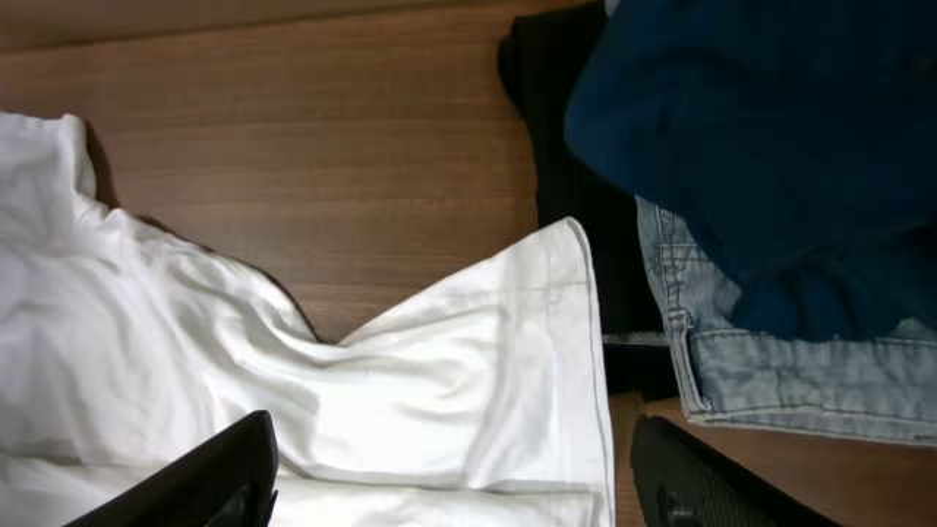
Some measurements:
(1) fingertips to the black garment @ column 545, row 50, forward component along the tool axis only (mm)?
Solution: That'd be 277 mm.
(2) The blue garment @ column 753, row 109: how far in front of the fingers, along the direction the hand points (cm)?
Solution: 15.8 cm from the fingertips.
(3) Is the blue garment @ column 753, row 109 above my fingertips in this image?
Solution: Yes.
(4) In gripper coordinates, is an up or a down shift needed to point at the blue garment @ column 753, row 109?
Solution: Move the gripper up.
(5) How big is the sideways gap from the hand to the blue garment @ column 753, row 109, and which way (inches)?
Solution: 5.3 in right.
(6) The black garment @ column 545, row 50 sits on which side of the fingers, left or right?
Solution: Easy: right.
